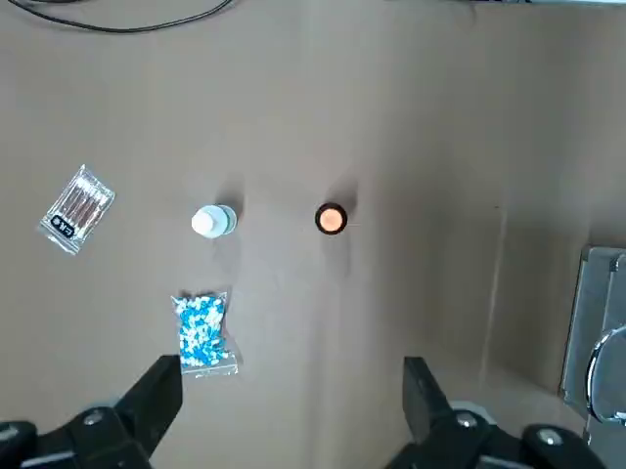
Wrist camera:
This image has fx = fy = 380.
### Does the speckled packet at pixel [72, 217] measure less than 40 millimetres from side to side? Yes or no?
No

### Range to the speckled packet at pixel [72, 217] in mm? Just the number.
608

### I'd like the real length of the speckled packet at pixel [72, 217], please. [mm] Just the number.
126

